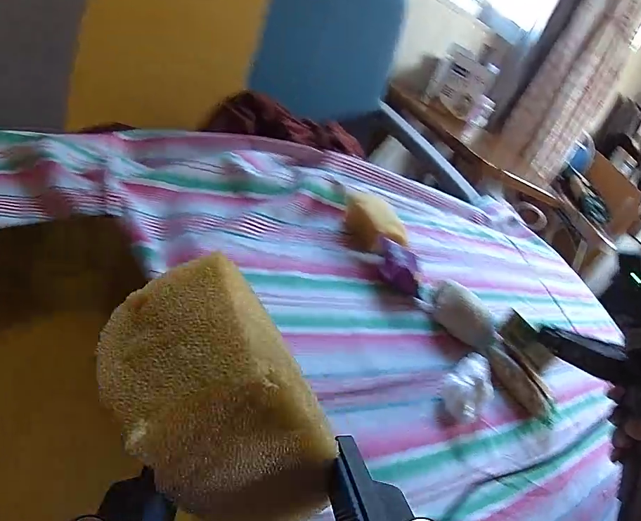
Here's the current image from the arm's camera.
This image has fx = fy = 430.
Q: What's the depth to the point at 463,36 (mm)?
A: 1391
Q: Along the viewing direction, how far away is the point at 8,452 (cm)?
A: 16.5
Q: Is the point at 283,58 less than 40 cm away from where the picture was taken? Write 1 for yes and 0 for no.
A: 0
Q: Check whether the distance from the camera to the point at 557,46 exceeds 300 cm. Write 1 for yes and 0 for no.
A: 0
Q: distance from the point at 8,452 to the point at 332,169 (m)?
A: 0.475
